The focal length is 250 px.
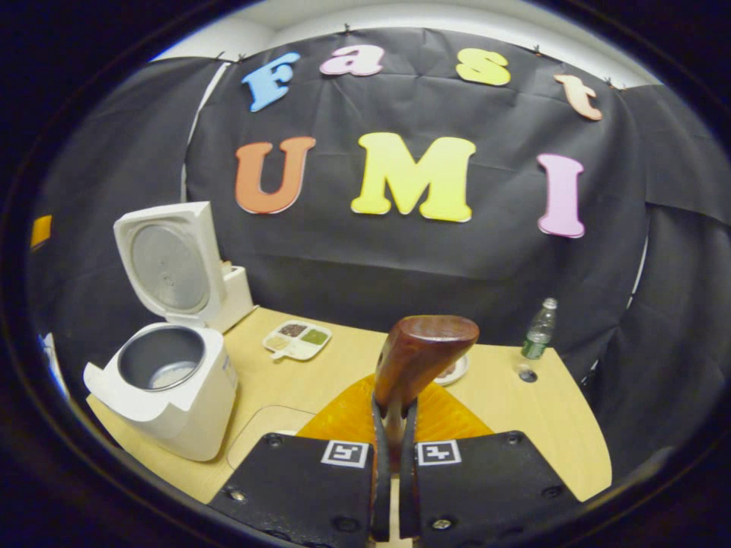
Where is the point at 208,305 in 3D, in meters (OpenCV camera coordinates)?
(-0.271, 0.058, 0.352)

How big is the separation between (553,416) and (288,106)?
1271mm

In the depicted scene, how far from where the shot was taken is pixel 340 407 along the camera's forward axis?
101 mm

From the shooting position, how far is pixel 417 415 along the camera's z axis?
90 millimetres

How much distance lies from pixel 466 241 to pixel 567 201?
398mm

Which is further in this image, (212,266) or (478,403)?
(478,403)

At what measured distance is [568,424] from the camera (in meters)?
0.270

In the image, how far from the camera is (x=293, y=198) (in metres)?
0.754

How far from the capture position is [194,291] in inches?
13.60

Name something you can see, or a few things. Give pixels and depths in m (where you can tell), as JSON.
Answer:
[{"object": "wooden spoon", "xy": [425, 345], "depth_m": 0.076}, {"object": "wooden table", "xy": [550, 426], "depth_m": 0.285}, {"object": "cooker", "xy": [164, 384]}, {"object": "white holder", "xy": [237, 295], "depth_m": 0.677}, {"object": "small plate", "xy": [457, 372], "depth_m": 0.493}, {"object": "green-labelled bottle", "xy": [539, 329], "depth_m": 0.438}]

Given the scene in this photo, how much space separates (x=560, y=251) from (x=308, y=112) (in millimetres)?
1001

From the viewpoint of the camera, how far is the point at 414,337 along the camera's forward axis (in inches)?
3.05

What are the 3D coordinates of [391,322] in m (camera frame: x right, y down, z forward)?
(0.084, 0.183, 0.798)

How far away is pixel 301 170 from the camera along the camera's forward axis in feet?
2.377

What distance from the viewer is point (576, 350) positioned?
2.108ft

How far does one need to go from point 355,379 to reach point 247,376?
0.254 m

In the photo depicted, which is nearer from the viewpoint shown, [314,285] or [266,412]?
[266,412]
